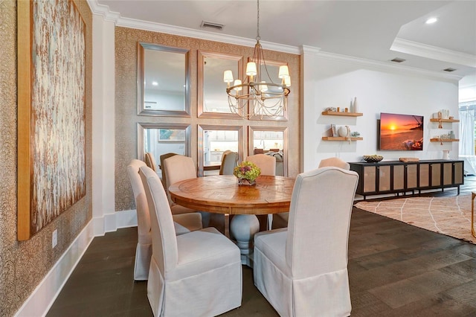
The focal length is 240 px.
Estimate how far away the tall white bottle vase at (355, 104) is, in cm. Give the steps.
Opposite edges: (354, 97), (356, 113)
Physical size: about 33.8 cm
Size in the image = sqrt((356 - 354)^2 + (113 - 97)^2) = 16 px
Distance from the camera = focal length * physical size / size in the image = 240 * 33.8 / 16 = 507.0 cm
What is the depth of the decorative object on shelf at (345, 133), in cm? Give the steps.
Opposite edges: (344, 125), (344, 140)
Physical size: about 30.8 cm
Size in the image = 140 - 125 = 15 px
Distance from the camera = focal length * physical size / size in the image = 240 * 30.8 / 15 = 492.8 cm
